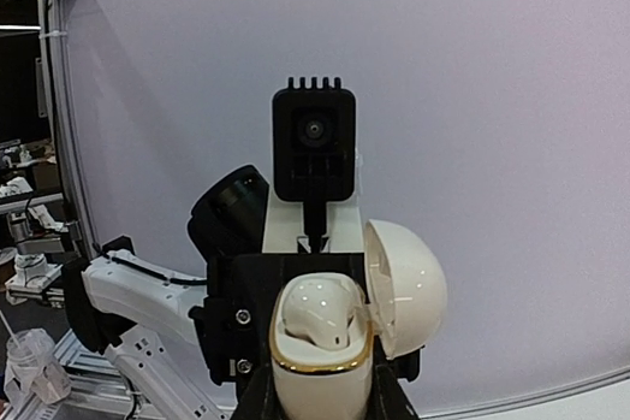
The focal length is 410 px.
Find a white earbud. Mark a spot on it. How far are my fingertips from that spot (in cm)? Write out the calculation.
Where the fingertips would meet: at (322, 385), depth ≈ 9.3 cm
White earbud: at (318, 309), depth ≈ 8.1 cm
Forward = object depth - fingertip depth = 8.1 - 9.3 = -1.2 cm
Right of the fingertips ≈ -0.1 cm
Down from the fingertips ≈ -2.5 cm
Distance = sqrt(forward^2 + right^2 + down^2) = sqrt((-1.2)^2 + (-0.1)^2 + (-2.5)^2) = 2.8 cm
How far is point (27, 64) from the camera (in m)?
0.583
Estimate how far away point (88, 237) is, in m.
0.561
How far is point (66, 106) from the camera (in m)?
0.514
